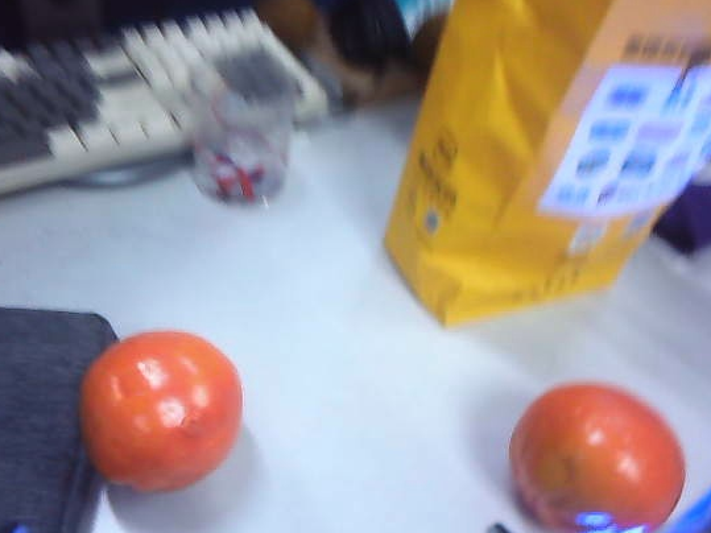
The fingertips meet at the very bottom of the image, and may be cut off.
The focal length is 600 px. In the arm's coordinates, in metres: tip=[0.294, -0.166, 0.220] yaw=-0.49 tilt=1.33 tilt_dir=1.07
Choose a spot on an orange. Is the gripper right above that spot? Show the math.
Orange: pixel (598, 461)
Spot straight below the gripper: below the picture
Gap right in the picture ≈ 0.140 m
Gap up in the picture ≈ 0.102 m
Picture right, in the arm's axes = (cos(yaw), sin(yaw)) = (cos(-0.49), sin(-0.49)) = (0.882, -0.471)
Picture up, in the arm's axes = (-sin(yaw), cos(yaw)) = (0.471, 0.882)
Move = gap right × picture right + gap up × picture up = 0.140 × (0.882, -0.471) + 0.102 × (0.471, 0.882) = (0.172, 0.024) m
Target = tip + move = (0.294, -0.166) + (0.172, 0.024) = (0.466, -0.142) m
Length of the move = √(0.172² + 0.024²) = 0.174 m
Lined up (within 0.02 m)? 0.174 ≥ 0.02, so no
